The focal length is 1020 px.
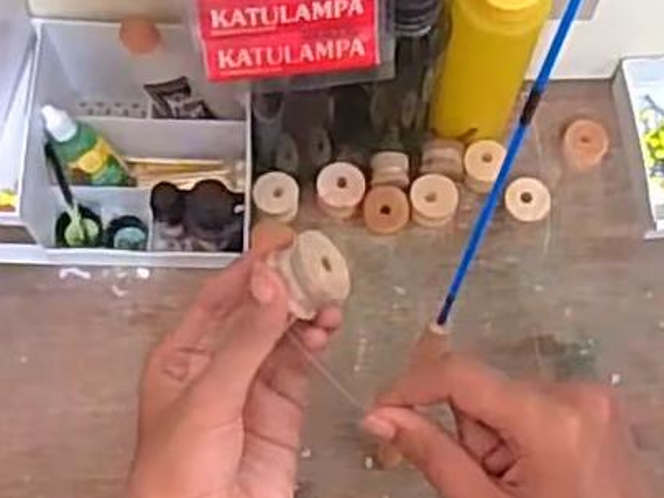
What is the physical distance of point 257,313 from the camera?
40.7 cm

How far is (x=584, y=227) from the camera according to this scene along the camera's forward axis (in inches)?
29.98

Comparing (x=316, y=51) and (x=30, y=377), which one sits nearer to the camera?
(x=316, y=51)

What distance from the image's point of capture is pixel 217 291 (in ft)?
1.468

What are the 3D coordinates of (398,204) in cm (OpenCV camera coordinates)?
(4.9, -3.2, 74.4)

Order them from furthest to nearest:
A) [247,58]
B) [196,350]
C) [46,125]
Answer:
[46,125]
[247,58]
[196,350]

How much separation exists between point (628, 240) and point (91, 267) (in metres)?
0.392

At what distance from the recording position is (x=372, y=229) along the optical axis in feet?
2.448

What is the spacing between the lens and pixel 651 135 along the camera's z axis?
0.773 meters

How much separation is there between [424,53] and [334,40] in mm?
79

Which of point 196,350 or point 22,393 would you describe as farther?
point 22,393

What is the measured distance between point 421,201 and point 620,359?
0.182 meters

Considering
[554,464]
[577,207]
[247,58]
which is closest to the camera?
[554,464]

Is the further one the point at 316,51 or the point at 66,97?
the point at 66,97

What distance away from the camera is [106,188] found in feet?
2.412

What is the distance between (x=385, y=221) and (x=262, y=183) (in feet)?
0.307

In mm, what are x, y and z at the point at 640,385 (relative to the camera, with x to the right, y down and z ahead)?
(219, 97, 716)

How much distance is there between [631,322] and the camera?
0.727 metres

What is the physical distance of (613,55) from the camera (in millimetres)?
765

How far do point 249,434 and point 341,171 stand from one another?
0.334 m

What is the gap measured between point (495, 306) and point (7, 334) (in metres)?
0.347

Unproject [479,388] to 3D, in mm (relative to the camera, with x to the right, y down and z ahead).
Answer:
(54, 52, 373)

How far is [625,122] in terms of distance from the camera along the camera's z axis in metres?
0.760
